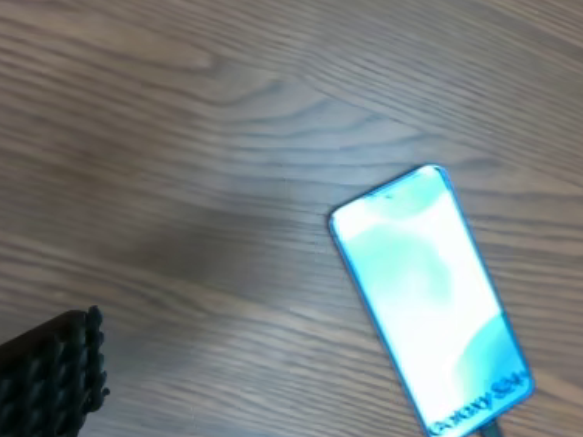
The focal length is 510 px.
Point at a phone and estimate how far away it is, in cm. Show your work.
Position in the image: (407, 245)
Opposite edges: (379, 331), (489, 280)
Apparent span = √((489 − 379)² + (331 − 280)²) = 121 px
Physical span ≈ 7.2 cm
Distance = focal length × physical span ÷ apparent span = 510 × 7.2 ÷ 121 = 30.3 cm
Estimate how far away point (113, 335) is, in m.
0.264
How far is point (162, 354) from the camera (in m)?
0.269
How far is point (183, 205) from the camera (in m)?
0.274
